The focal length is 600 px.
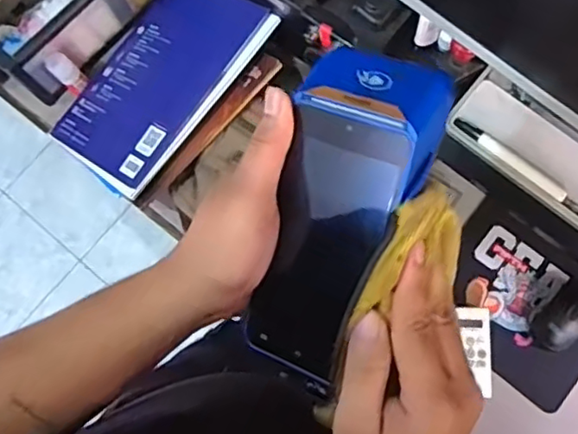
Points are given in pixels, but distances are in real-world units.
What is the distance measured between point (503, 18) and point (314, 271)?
0.594 m

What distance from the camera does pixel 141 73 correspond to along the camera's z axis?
86.9cm

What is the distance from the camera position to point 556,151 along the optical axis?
682mm

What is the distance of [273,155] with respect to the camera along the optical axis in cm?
33.5

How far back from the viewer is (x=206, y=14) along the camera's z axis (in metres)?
0.847

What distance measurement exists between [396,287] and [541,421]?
55.6 centimetres

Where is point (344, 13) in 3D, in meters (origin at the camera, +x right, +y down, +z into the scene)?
(0.069, -0.248, 0.727)

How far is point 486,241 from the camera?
2.665ft

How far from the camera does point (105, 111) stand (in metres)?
0.862

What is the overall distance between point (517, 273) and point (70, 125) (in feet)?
2.148

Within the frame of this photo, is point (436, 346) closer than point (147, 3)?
Yes

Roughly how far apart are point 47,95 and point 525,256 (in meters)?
0.712

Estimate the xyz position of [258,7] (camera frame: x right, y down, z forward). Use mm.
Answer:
(-38, -282, 812)

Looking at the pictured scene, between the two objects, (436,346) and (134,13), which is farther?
(134,13)

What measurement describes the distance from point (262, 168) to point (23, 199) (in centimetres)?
158.0

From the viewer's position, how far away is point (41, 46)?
2.717ft

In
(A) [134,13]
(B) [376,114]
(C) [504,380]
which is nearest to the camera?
(B) [376,114]

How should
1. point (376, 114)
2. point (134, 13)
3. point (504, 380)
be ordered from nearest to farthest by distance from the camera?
point (376, 114) < point (504, 380) < point (134, 13)

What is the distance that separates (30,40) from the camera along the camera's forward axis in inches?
32.11

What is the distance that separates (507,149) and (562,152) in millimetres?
63

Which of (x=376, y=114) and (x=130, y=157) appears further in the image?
(x=130, y=157)

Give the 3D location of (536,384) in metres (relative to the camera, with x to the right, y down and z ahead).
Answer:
(0.322, 0.217, 0.762)

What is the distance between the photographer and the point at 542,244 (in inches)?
31.13
